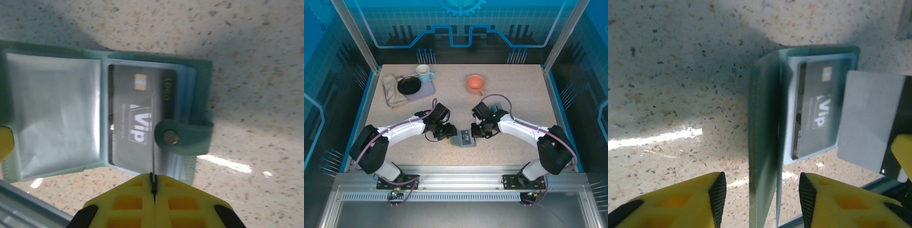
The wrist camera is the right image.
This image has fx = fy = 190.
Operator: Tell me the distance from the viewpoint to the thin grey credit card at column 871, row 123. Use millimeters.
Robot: 140 mm
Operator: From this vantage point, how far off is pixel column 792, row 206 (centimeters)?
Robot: 21.5 cm
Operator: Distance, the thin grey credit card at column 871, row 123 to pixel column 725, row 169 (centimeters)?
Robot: 12.0 cm
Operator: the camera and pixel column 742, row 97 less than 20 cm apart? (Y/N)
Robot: Y
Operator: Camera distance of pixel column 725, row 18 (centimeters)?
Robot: 10.7 cm
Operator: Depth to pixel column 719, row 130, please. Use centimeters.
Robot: 13.3 cm
